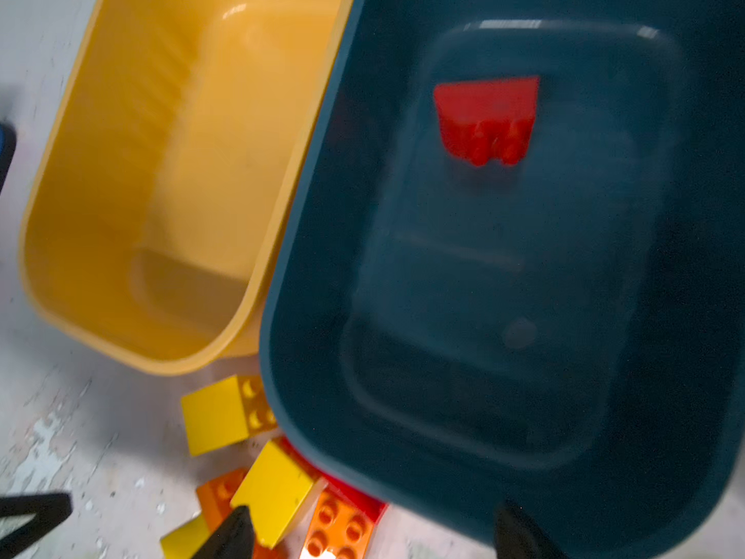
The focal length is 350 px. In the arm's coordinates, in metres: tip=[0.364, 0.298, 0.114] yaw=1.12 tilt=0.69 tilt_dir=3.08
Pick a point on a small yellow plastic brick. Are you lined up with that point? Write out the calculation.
Small yellow plastic brick: pixel (277, 491)
Where the gripper would land if it went straight down: (392, 485)
Gap right in the image ≈ -0.068 m
Gap up in the image ≈ -0.016 m
Image right, in the arm's axes = (cos(yaw), sin(yaw)) = (cos(1.12), sin(1.12)) = (0.436, 0.900)
Image up, in the arm's axes = (-sin(yaw), cos(yaw)) = (-0.900, 0.436)
Move = gap right × image right + gap up × image up = -0.068 × (0.436, 0.900) + (-0.016) × (-0.900, 0.436) = (-0.015, -0.068) m
New position = tip + move = (0.364, 0.298) + (-0.015, -0.068) = (0.349, 0.230) m
Length of the move = √((-0.015)² + (-0.068)²) = 0.070 m
Lined up (within 0.02 m)? 0.070 ≥ 0.02, so no
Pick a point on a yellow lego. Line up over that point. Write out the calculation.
Yellow lego: pixel (225, 412)
Where the gripper would land if it went straight down: (392, 485)
Gap right in the image ≈ -0.101 m
Gap up in the image ≈ 0.019 m
Image right, in the arm's axes = (cos(yaw), sin(yaw)) = (cos(1.12), sin(1.12)) = (0.436, 0.900)
Image up, in the arm's axes = (-sin(yaw), cos(yaw)) = (-0.900, 0.436)
Move = gap right × image right + gap up × image up = -0.101 × (0.436, 0.900) + 0.019 × (-0.900, 0.436) = (-0.061, -0.083) m
New position = tip + move = (0.364, 0.298) + (-0.061, -0.083) = (0.303, 0.215) m
Length of the move = √((-0.061)² + (-0.083)²) = 0.103 m
Lined up already (within 0.02 m)? 0.103 ≥ 0.02, so no
